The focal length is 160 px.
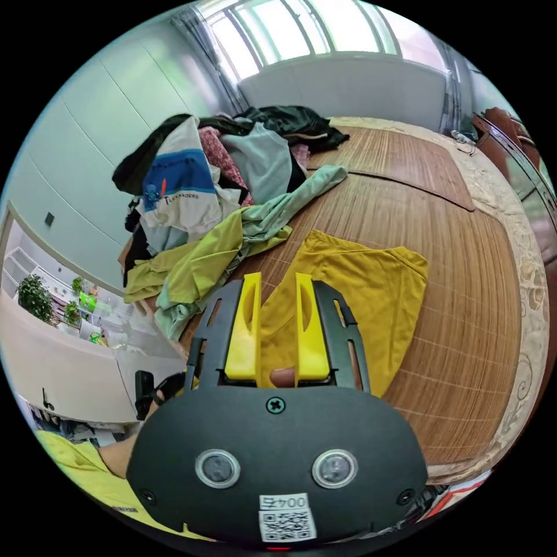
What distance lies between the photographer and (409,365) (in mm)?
241

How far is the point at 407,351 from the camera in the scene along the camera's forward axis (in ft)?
0.83

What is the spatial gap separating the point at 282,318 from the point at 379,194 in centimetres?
51.3

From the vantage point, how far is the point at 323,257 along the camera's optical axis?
390mm

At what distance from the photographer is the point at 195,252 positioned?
433 millimetres

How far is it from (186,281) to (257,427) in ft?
1.57

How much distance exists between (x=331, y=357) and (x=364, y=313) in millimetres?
291

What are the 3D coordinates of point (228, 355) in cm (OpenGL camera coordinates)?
(-2.2, -3.2, -6.5)

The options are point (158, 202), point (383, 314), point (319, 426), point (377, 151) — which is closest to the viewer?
point (319, 426)

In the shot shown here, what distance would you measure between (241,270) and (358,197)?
1.497ft

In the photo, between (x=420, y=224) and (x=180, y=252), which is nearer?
(x=420, y=224)

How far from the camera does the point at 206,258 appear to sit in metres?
0.41

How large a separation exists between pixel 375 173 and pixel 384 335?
59.4cm

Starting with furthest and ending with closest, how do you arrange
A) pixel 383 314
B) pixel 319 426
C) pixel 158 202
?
pixel 158 202 → pixel 383 314 → pixel 319 426

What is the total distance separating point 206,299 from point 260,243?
22.9 cm

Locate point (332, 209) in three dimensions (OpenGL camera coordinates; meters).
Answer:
(0.171, 0.234, -0.473)

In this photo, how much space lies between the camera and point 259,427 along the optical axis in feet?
0.12

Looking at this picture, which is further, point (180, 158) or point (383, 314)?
point (180, 158)

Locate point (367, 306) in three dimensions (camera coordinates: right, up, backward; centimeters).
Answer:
(18.8, -5.0, -31.3)

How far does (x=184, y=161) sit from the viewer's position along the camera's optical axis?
383 mm

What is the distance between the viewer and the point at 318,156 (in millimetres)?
631

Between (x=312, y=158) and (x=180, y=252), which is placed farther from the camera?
(x=312, y=158)

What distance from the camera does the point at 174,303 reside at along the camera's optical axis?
44.1 centimetres
